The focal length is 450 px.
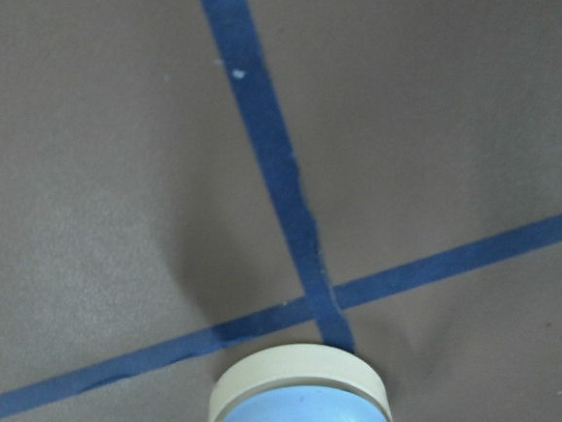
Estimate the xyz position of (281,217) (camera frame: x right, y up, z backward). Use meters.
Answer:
(0.000, -0.002, -0.145)

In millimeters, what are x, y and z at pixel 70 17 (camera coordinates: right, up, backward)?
(-56, 51, -118)

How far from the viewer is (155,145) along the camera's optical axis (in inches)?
5.25

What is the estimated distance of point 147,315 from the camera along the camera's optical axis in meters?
0.158

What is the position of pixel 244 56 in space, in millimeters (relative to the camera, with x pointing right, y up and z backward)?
(-10, 43, -126)

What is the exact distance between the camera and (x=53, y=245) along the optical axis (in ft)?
0.481

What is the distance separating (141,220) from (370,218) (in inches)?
2.91

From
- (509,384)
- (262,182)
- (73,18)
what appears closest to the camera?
(73,18)

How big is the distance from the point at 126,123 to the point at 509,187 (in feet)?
0.395

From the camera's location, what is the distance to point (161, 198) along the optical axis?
0.461 ft

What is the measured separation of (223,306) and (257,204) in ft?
0.133

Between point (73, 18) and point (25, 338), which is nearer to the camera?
point (73, 18)

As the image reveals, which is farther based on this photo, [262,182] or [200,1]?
[262,182]

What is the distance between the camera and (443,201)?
146mm

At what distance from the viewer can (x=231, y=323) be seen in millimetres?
160

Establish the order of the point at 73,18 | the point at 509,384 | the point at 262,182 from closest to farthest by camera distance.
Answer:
1. the point at 73,18
2. the point at 262,182
3. the point at 509,384

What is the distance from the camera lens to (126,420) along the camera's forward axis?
17.4cm

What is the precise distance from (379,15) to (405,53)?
1.3cm

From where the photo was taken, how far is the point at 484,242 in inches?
5.96

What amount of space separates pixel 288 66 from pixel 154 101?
0.040m

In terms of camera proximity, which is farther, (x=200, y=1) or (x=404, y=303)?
(x=404, y=303)

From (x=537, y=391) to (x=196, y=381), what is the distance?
13.3cm

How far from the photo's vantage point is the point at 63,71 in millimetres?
124
